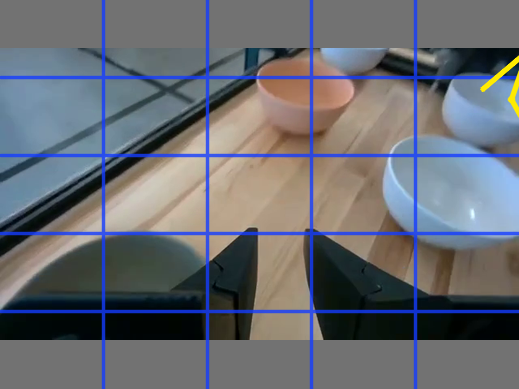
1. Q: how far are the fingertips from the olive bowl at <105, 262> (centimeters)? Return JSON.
{"result_cm": 18.7}
